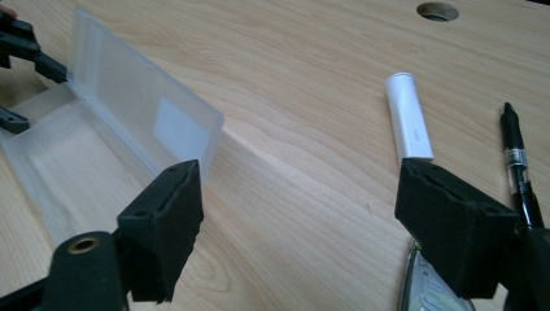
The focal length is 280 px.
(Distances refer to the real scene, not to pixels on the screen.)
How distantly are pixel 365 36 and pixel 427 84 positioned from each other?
9.9 cm

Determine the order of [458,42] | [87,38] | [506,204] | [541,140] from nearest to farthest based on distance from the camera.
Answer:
[506,204], [541,140], [87,38], [458,42]

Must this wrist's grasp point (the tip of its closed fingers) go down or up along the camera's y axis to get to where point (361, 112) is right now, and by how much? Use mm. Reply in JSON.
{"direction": "up", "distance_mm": 46}

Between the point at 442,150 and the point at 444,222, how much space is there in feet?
0.588

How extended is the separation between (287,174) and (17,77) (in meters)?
0.333

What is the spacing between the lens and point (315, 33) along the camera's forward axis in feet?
1.113

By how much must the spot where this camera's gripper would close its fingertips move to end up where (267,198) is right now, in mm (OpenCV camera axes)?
(-14, 26, 97)

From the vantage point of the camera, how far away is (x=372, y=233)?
0.190 m

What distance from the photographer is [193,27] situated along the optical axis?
361 mm

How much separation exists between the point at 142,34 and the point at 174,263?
369 millimetres

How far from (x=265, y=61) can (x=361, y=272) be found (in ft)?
0.760

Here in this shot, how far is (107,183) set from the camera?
22.5 centimetres

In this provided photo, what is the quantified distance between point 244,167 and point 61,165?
0.157 m

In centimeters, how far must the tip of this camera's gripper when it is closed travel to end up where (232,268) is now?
10.2

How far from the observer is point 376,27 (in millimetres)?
340

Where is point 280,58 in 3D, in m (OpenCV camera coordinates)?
(0.007, -0.107, 0.311)

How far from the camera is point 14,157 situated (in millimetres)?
246

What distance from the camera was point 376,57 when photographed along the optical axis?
0.304 metres

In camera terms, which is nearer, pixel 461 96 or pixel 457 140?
pixel 457 140

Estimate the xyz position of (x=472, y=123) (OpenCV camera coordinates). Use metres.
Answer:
(0.172, -0.027, 0.242)

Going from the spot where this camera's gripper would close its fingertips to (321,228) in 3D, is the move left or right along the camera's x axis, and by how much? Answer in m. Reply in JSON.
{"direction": "right", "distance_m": 0.023}

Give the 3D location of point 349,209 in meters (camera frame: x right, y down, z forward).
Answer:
(0.054, 0.039, 0.201)

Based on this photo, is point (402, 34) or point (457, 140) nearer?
point (457, 140)

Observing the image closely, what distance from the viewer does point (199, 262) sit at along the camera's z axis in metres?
0.184

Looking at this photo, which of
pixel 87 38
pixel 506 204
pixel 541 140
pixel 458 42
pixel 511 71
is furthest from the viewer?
pixel 458 42

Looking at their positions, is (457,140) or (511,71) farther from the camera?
(511,71)

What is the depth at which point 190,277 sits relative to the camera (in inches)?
7.05
